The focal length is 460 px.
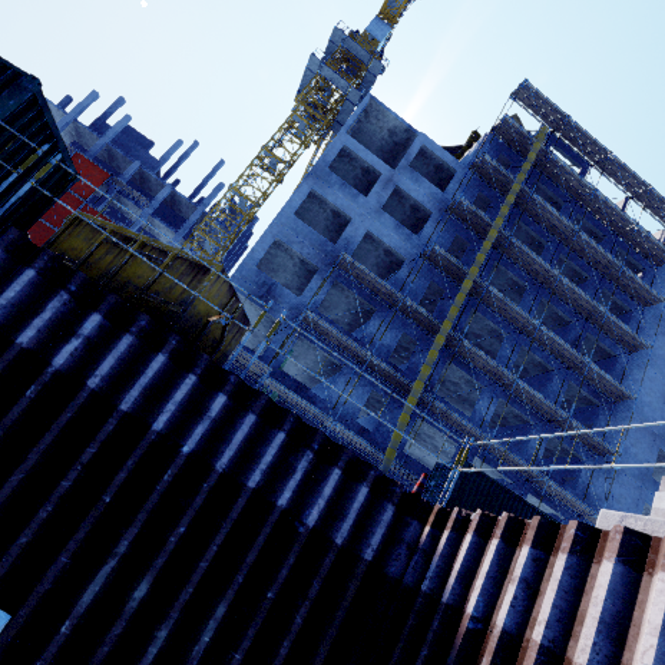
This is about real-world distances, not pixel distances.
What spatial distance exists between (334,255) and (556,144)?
69.0 ft

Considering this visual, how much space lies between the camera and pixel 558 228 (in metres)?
32.0

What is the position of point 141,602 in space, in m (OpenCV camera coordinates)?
(-2.36, 3.33, 5.30)

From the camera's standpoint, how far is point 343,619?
6051 mm

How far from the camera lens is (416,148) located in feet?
101

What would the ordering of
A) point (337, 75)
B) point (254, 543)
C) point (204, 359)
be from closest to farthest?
point (254, 543)
point (204, 359)
point (337, 75)

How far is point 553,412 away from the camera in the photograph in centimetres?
2707

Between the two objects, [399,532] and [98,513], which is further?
[399,532]

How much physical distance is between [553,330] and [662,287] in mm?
9235

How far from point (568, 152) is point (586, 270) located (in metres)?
9.36

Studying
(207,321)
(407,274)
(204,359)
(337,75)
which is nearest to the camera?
(204,359)

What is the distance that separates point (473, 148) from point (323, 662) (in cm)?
3458

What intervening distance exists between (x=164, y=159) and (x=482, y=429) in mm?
48007

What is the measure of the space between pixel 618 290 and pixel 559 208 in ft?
23.8

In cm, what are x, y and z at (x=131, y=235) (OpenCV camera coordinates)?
(-375, -177, 849)

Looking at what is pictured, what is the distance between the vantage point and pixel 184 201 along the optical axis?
167 ft

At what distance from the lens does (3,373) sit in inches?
218

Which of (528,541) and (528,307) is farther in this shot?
(528,307)

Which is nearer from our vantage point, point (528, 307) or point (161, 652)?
point (161, 652)

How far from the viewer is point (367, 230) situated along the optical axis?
27681mm

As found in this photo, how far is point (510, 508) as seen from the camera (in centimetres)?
1975

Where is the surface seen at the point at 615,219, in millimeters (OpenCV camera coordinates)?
(19921, -7809, 34133)

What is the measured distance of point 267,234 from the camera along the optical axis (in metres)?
25.3
